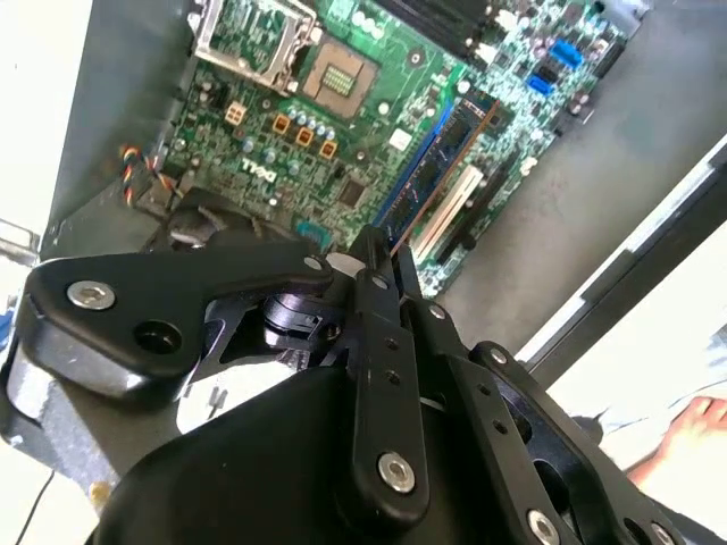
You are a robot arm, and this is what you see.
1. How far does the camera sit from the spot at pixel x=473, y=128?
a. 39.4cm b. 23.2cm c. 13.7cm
c
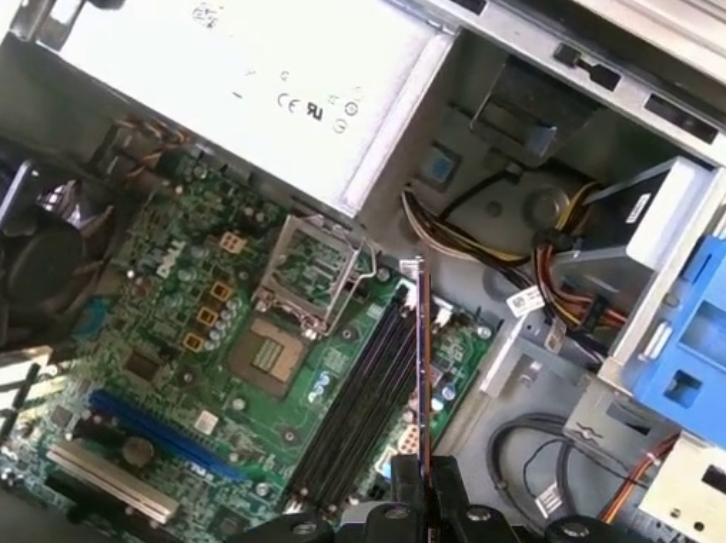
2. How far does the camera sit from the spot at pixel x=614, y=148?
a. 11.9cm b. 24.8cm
b
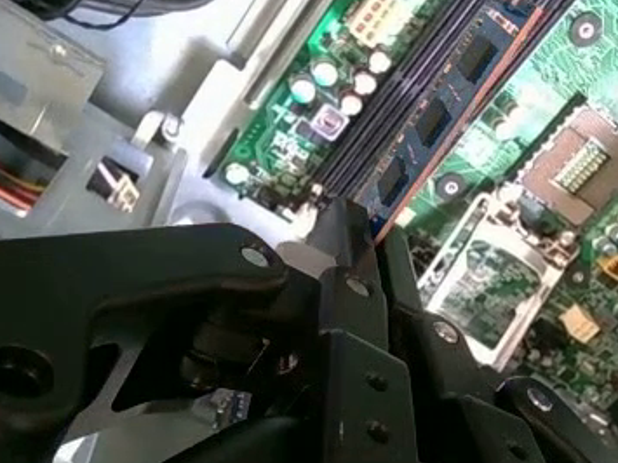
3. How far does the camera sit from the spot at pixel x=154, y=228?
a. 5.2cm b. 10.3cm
b
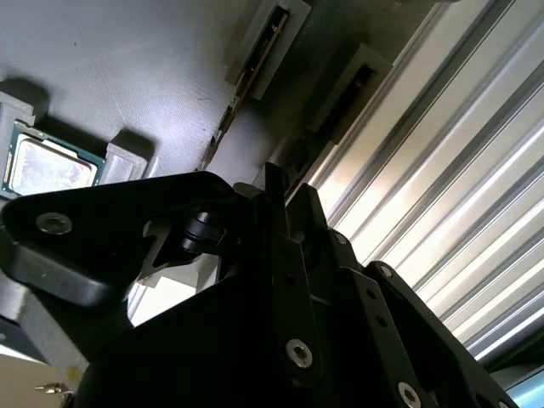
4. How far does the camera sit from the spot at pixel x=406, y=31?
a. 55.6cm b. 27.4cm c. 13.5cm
c
